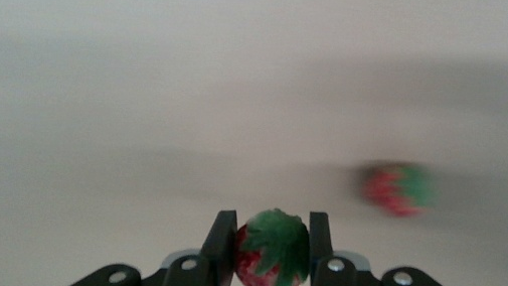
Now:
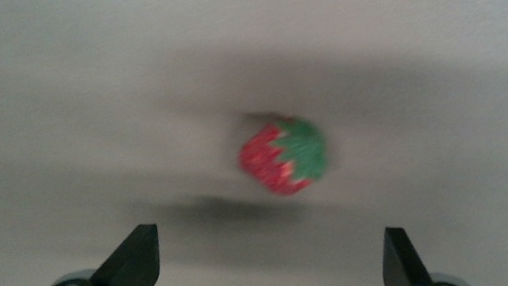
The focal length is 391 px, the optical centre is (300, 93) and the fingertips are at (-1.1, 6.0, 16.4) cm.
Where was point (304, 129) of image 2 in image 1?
[414, 172]
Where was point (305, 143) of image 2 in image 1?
[416, 182]
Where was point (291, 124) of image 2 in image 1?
[402, 168]
